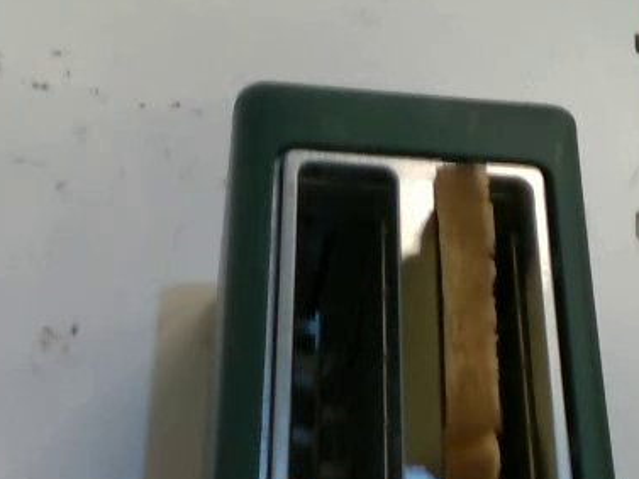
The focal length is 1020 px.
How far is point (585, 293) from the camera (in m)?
0.346
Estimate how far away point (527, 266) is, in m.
0.352
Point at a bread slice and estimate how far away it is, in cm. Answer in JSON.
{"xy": [472, 413], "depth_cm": 27.8}
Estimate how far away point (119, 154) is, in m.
0.529
